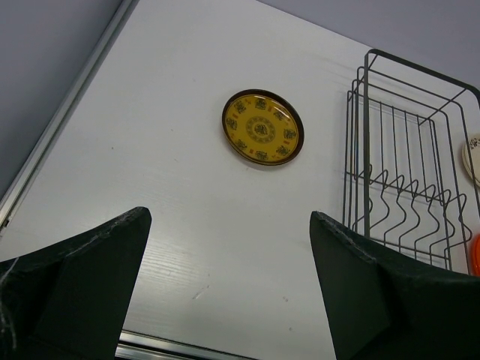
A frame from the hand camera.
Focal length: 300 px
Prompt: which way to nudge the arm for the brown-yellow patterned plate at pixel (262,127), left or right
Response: Right, judging by the image.

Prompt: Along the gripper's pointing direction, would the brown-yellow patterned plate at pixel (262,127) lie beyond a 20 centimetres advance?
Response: Yep

